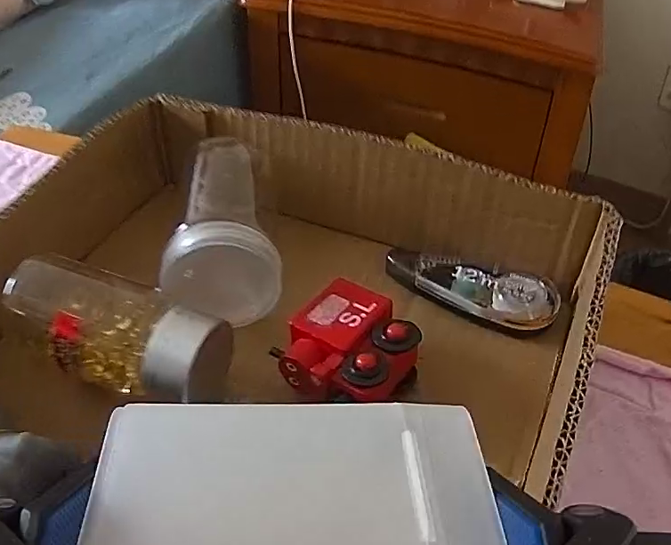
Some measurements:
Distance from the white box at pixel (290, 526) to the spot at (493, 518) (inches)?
1.4 inches
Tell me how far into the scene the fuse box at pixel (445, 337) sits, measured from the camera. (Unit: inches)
Not in this picture
